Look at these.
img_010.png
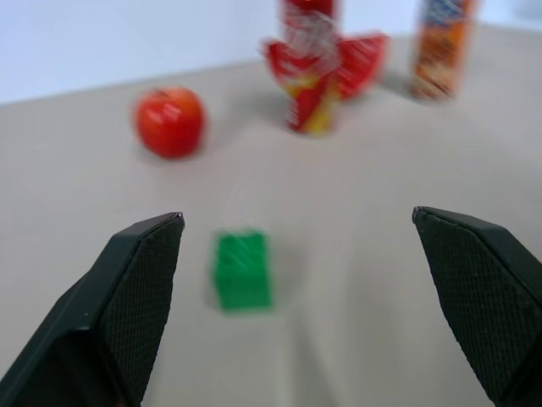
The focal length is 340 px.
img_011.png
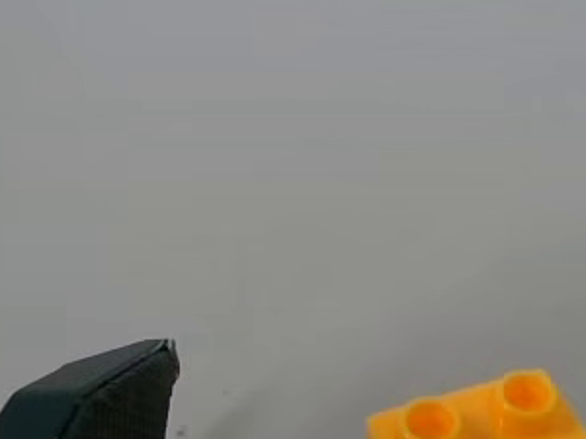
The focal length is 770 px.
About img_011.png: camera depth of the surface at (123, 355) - 9.3 centimetres
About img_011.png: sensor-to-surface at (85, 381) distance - 8.0 centimetres
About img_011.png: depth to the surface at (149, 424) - 9.1 centimetres
